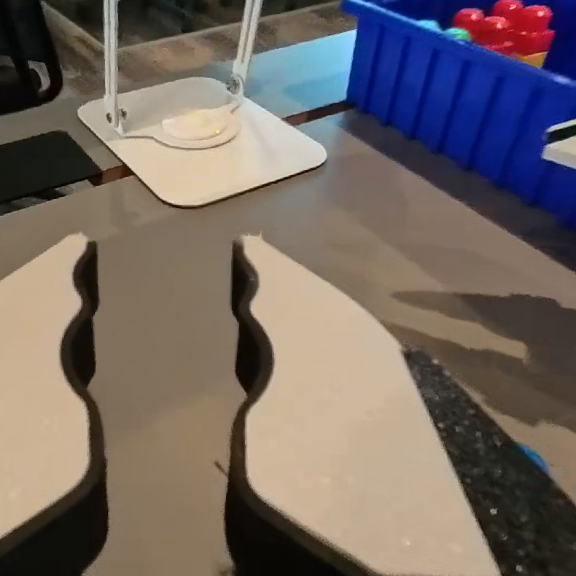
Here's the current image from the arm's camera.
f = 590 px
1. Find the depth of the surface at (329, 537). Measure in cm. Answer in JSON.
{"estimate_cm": 6.9}
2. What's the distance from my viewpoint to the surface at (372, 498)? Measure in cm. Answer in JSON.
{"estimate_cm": 7.5}
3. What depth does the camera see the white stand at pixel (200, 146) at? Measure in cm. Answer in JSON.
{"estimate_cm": 53.1}
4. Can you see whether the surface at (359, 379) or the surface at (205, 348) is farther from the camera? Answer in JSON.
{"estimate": "surface at (205, 348)"}
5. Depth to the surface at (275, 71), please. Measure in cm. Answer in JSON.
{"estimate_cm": 69.4}
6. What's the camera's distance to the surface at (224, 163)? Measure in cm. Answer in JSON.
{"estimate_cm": 52.0}
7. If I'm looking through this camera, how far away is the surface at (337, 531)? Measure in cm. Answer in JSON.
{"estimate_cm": 7.0}
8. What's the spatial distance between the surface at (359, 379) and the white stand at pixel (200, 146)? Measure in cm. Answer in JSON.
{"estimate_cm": 47.1}
